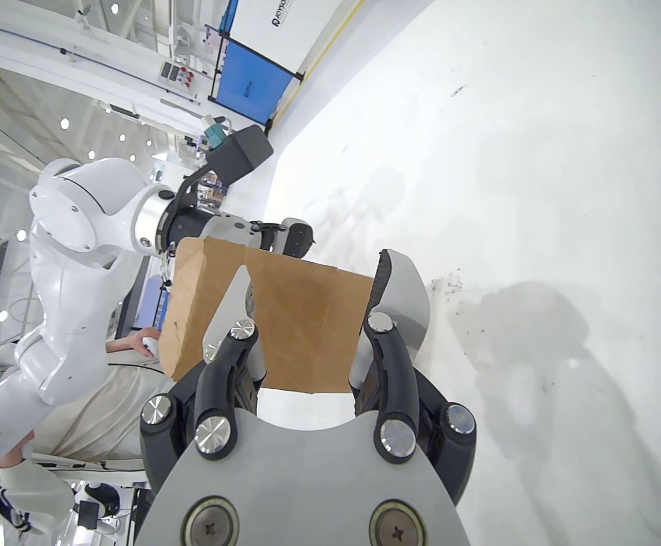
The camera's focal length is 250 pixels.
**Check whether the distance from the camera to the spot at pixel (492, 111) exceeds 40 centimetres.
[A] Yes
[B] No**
[B] No

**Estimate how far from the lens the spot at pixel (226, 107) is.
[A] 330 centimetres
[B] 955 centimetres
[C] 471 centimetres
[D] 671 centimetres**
[A] 330 centimetres

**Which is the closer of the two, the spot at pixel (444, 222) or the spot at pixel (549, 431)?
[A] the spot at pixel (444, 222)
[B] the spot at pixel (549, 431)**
[B] the spot at pixel (549, 431)

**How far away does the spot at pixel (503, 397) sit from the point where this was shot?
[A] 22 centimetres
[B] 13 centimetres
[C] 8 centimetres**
[B] 13 centimetres

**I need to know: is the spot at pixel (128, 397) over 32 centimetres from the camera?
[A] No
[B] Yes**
[B] Yes

